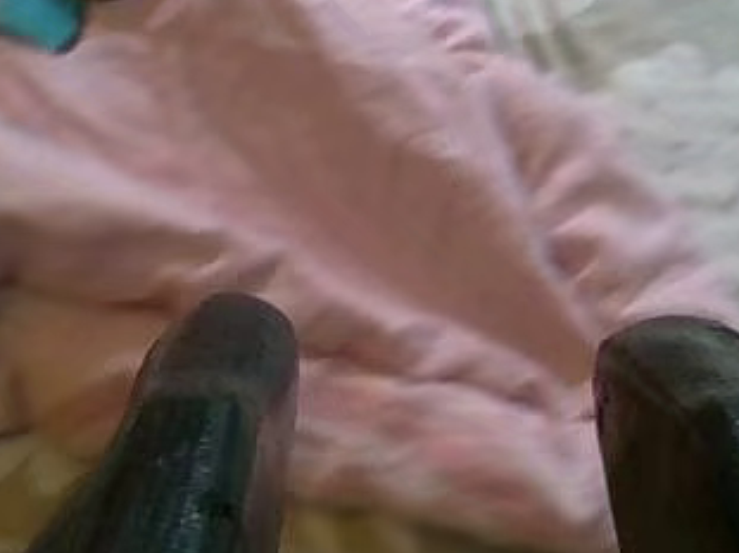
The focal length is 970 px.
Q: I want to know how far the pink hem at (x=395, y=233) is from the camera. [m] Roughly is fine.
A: Somewhere near 0.30 metres.
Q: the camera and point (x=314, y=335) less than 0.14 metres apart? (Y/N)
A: N
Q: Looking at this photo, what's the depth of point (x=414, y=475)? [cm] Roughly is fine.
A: I'd say 26 centimetres.
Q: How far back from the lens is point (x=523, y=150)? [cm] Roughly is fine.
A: 31 centimetres, roughly.
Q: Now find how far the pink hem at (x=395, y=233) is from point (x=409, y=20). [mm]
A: My estimate is 93 millimetres.
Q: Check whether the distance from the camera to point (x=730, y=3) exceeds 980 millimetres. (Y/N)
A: N
